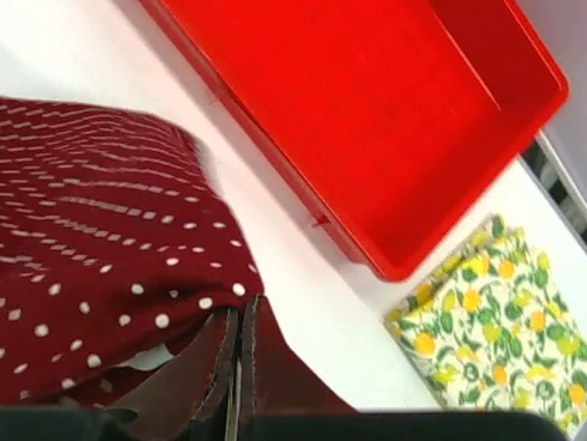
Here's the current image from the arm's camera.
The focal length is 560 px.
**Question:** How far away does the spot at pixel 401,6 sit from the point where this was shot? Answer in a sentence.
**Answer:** The camera sees the spot at pixel 401,6 at a depth of 582 millimetres.

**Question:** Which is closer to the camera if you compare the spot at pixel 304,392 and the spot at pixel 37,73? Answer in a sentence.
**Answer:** Of the spot at pixel 304,392 and the spot at pixel 37,73, the lower depth value goes to the spot at pixel 304,392.

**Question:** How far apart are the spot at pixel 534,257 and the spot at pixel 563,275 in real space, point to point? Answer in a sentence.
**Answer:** The Euclidean distance from the spot at pixel 534,257 to the spot at pixel 563,275 measures 69 millimetres.

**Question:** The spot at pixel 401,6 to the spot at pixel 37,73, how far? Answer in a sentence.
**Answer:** The spot at pixel 401,6 and the spot at pixel 37,73 are 363 millimetres apart.

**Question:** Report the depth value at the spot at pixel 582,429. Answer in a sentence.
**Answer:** The camera sees the spot at pixel 582,429 at a depth of 653 millimetres.

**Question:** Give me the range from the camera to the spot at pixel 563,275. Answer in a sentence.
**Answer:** Relative to the camera, the spot at pixel 563,275 sits at a depth of 651 millimetres.

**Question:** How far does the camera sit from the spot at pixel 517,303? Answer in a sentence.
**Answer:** Along the camera's viewing axis, the spot at pixel 517,303 is 595 millimetres out.

